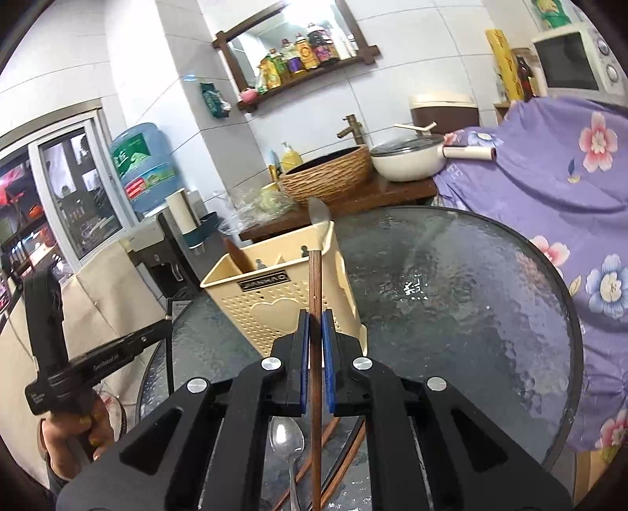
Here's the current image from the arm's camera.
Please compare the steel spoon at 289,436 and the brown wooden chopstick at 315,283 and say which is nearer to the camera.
the brown wooden chopstick

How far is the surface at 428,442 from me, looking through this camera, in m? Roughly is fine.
0.05 m

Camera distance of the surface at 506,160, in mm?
486 mm

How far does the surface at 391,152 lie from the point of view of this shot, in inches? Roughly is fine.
27 in

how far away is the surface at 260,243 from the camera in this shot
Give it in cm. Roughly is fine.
28 cm

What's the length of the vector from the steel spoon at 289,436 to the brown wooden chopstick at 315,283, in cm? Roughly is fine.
18 cm

